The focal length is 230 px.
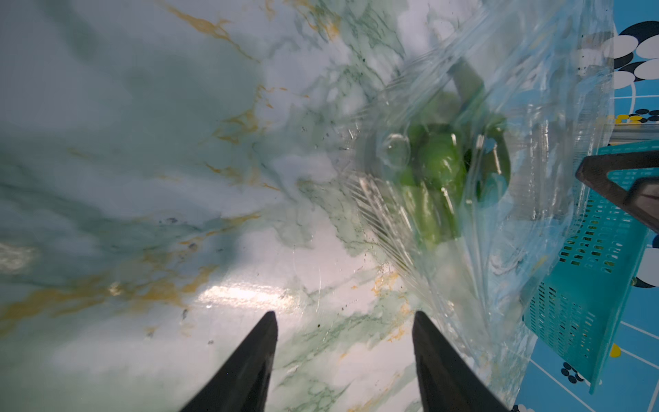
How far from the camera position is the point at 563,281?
0.294 meters

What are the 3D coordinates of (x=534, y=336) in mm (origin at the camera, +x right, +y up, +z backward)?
(445, -307, -528)

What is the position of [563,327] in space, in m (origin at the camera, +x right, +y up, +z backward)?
(0.322, -0.182, -0.332)

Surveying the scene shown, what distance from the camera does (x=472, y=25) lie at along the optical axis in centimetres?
17.8

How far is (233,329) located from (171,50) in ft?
0.392

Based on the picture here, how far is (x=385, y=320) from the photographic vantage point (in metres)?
0.190

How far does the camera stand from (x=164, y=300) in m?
0.099

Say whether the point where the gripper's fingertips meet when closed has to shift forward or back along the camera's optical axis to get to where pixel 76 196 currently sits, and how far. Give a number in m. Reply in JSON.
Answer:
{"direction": "back", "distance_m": 0.017}

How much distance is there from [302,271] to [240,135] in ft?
0.256

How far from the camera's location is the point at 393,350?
0.206m

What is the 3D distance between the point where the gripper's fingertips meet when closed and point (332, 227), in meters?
0.056

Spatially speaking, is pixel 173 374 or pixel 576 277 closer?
pixel 173 374

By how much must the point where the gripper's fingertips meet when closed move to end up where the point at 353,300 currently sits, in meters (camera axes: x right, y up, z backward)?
(0.010, -0.021, -0.070)

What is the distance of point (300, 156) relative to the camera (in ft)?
0.395

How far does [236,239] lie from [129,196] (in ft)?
0.141

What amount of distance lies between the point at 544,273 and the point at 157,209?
1.409 ft

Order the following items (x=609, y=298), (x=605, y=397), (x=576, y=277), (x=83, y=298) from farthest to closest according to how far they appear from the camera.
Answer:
(x=605, y=397), (x=576, y=277), (x=609, y=298), (x=83, y=298)

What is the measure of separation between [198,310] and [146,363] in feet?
0.087

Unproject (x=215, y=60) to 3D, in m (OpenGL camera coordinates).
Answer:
(-0.050, 0.050, -0.092)

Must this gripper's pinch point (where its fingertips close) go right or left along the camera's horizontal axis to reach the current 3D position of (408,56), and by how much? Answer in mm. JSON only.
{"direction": "right", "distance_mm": 44}

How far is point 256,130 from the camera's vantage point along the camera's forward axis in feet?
0.348

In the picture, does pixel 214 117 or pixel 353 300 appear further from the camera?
pixel 353 300

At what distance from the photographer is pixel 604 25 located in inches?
14.79

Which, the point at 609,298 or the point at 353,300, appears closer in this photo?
the point at 353,300

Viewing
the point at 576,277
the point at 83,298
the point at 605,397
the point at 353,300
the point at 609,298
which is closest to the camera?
the point at 83,298

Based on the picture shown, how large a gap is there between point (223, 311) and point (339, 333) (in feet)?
0.277

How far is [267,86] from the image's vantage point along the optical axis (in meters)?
0.105
